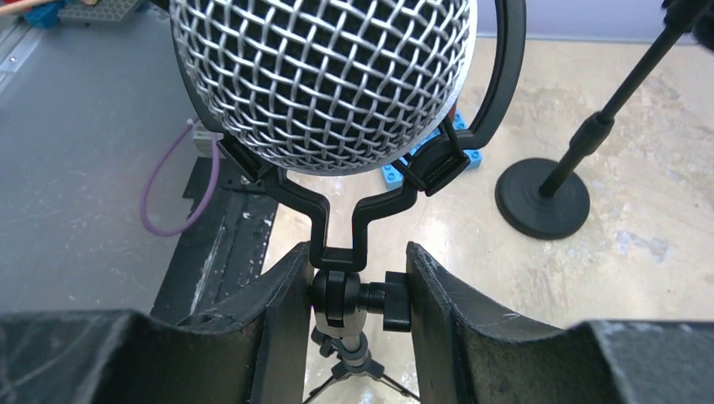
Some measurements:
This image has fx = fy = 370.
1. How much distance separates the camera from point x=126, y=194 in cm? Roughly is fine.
48
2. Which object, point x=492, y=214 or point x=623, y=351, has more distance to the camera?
point x=492, y=214
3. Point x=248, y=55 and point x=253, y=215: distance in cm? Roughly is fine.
41
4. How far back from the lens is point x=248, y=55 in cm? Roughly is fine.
7
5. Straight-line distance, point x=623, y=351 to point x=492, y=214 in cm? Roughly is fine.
44
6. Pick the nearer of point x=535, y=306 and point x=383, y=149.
point x=383, y=149
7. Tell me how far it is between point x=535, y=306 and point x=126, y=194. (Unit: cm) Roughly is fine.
52
